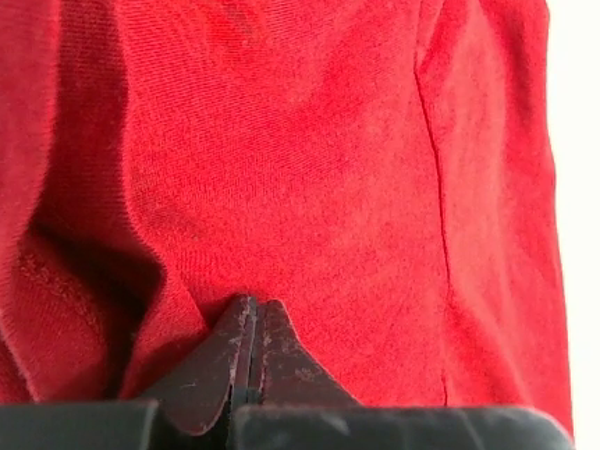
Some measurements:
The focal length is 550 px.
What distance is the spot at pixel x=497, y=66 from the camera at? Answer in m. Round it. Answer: Approx. 0.22 m.
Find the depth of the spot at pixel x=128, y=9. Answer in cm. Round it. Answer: Approx. 11 cm.
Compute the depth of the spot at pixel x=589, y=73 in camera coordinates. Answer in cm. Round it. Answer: Approx. 28 cm.
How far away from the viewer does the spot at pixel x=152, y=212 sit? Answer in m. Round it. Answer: Approx. 0.12 m.
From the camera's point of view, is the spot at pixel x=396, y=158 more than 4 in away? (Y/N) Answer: Y.
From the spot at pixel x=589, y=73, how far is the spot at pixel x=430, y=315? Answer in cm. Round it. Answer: Approx. 17 cm.
